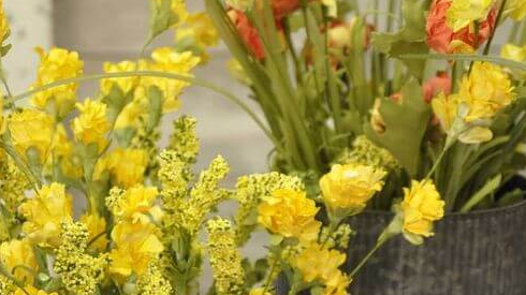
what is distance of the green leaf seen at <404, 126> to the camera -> about 1.058 meters
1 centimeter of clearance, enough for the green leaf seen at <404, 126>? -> no
